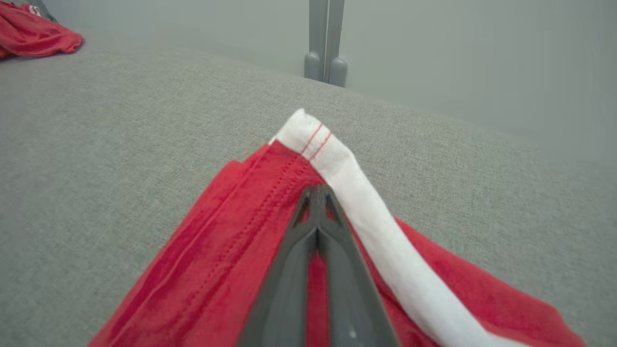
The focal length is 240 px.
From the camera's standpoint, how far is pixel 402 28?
0.456 m

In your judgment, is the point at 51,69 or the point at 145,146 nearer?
the point at 145,146

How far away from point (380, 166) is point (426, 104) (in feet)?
1.487

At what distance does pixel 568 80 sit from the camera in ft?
1.345

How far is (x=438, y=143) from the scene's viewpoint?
0.206 m

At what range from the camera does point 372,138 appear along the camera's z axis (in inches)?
8.06

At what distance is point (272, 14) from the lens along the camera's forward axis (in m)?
0.531

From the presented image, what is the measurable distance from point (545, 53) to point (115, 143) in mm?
640

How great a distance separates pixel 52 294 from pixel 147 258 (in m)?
0.052

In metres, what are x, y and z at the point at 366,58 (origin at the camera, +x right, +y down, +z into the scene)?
(0.131, -0.257, 0.526)

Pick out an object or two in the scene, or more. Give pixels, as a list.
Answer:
- white trim band [356,193]

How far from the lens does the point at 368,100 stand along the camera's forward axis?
254 millimetres

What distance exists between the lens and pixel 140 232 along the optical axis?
0.141 m

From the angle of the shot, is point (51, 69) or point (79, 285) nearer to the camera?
point (79, 285)

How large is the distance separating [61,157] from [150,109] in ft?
0.249

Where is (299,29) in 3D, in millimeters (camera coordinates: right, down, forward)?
(-20, -329, 533)

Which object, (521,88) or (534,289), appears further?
(521,88)

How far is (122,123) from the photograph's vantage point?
201 millimetres
